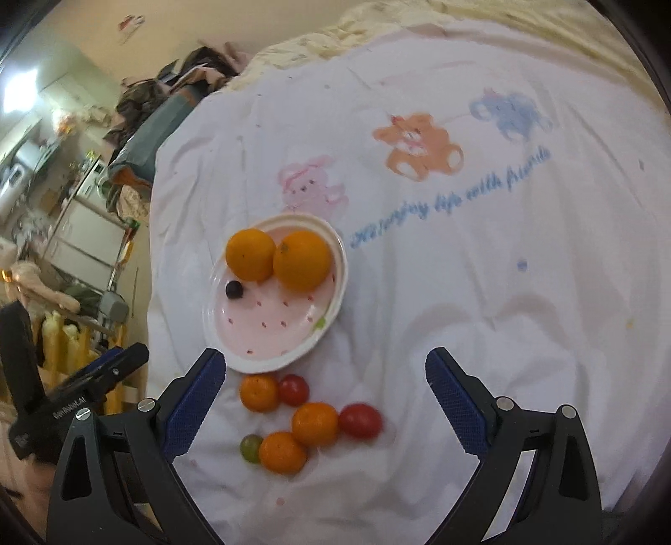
Please determine whether the surface at 380,491 is closer to the camera than the surface at 267,295.
Yes.
the surface at 449,478 or the surface at 344,119 nearer to camera
The surface at 449,478.
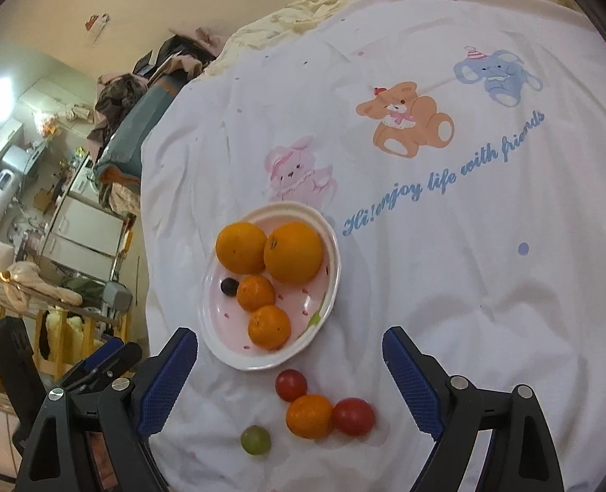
Please determine whether the surface at 297,290 is closer to the camera than the surface at 354,434.
No.
the surface at 113,98 or the surface at 300,108 nearer to camera
The surface at 300,108.
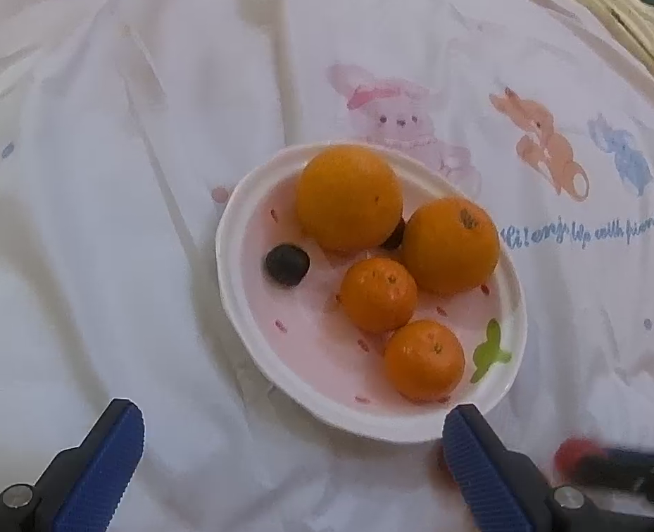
Please determine whether the surface at 500,416 is closer to the camera than the surface at 551,232.
Yes.
the surface at 270,486 or the surface at 368,355 nearer to camera
The surface at 270,486.
